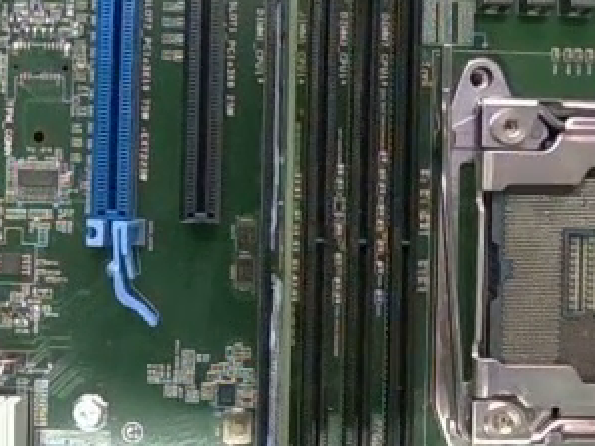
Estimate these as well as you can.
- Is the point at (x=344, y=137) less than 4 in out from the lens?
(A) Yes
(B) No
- B
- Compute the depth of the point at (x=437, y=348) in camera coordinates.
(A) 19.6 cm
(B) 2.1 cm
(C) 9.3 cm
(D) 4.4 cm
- A
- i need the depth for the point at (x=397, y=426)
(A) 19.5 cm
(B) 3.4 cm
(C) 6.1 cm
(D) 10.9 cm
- A
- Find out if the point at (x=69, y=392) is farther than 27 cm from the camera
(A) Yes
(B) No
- B
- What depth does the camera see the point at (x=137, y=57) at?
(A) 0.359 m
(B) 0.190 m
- B
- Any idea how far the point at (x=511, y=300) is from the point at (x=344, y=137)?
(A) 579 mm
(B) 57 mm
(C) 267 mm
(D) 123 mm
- B
